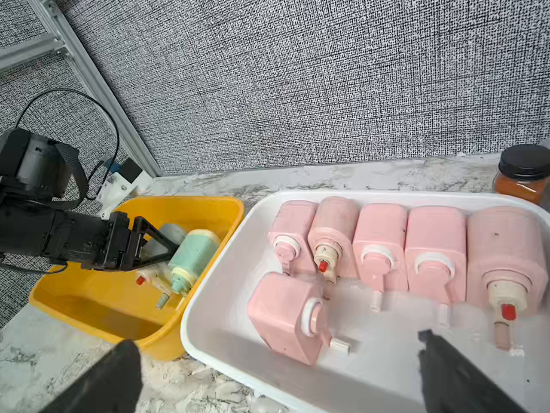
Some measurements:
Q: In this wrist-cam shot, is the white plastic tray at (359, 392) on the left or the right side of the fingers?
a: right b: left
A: a: right
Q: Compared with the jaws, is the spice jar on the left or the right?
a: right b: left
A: a: right
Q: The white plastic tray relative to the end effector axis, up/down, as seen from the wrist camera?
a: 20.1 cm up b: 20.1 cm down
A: b: 20.1 cm down
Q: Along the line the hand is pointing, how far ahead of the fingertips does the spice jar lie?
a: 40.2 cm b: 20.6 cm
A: b: 20.6 cm
